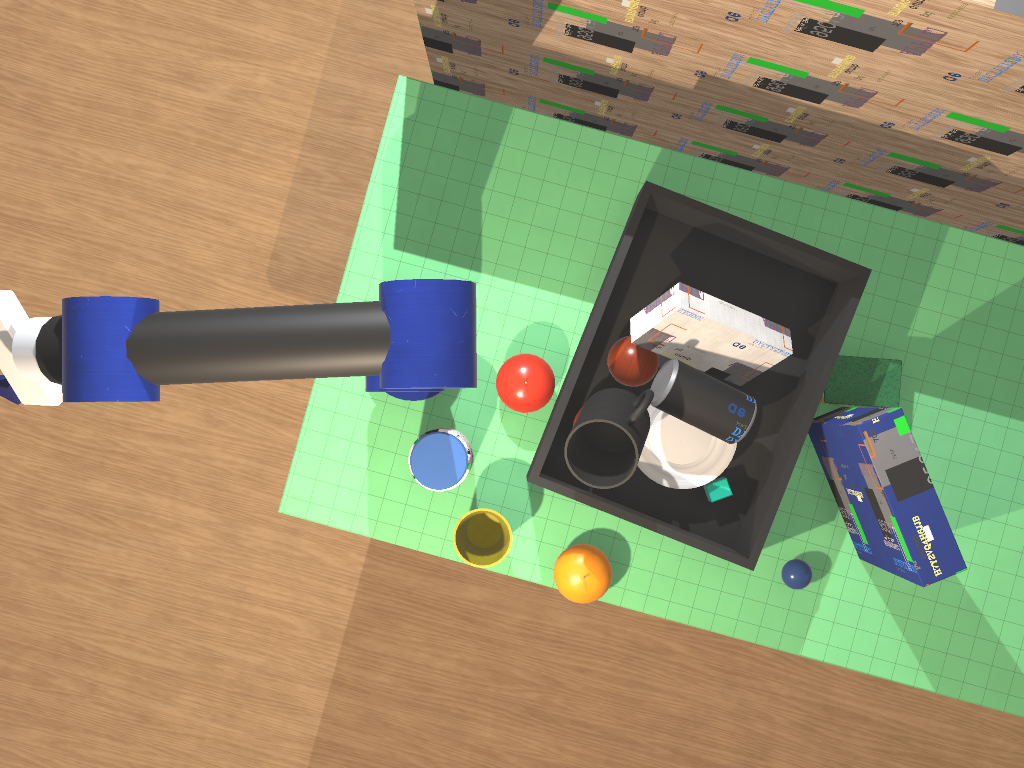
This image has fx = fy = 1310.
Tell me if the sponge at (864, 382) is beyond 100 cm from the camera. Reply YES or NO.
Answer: YES
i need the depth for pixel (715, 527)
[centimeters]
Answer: 174 cm
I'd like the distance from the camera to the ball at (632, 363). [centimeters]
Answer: 167 cm
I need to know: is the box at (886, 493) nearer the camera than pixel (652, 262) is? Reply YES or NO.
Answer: YES
